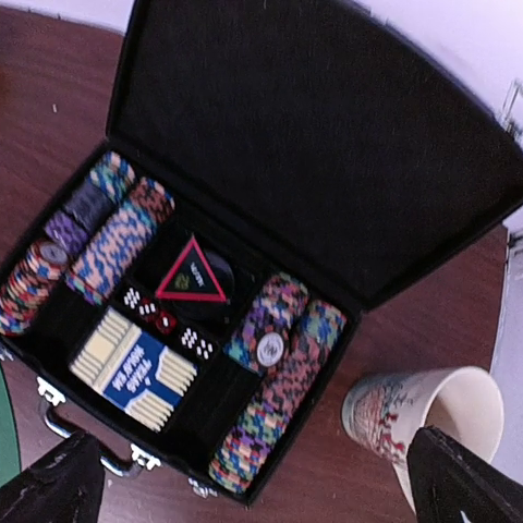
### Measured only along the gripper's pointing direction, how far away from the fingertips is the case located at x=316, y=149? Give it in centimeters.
That'd be 19.8 cm.

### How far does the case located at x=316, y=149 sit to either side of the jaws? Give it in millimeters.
45 mm to the right, more or less.

